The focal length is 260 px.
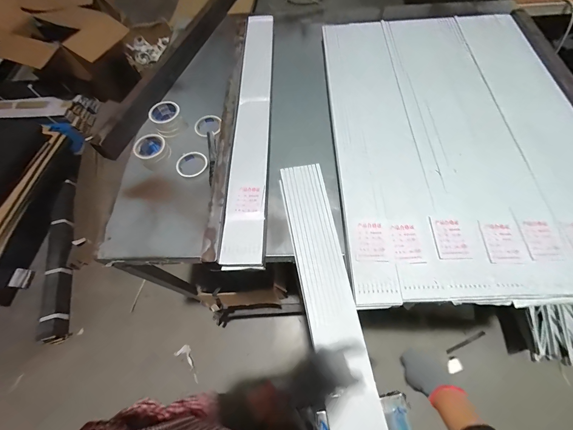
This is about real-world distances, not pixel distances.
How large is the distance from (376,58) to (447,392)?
96.0 centimetres

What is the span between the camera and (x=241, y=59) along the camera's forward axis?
36.18 inches

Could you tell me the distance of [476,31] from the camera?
0.890 metres

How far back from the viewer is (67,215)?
155.2 centimetres

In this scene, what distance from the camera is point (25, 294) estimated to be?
138.7cm

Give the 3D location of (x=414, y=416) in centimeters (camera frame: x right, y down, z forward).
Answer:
(57.8, 91.0, 119.7)

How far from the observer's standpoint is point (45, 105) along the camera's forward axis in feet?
5.529

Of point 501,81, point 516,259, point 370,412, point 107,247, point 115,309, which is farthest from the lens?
point 115,309

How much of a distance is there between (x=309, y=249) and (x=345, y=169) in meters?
0.251

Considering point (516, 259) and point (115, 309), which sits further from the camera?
point (115, 309)

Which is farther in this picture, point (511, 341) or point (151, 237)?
point (511, 341)

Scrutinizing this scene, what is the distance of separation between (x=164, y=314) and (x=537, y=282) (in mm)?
1489

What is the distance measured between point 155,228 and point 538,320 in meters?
1.725

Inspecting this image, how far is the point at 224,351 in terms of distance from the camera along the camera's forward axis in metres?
1.334

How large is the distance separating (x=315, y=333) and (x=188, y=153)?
61.7cm

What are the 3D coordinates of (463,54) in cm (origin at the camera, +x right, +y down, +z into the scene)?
(57.7, -52.2, 84.9)

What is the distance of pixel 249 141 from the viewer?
2.490 feet

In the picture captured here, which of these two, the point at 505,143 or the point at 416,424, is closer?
the point at 505,143

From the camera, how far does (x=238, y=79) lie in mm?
883

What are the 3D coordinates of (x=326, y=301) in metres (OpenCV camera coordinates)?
(0.086, 0.187, 0.572)

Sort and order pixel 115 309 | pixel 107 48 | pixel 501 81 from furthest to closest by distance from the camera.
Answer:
pixel 107 48 → pixel 115 309 → pixel 501 81

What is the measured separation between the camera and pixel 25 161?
1.391 m

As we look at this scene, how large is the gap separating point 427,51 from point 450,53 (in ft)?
0.237
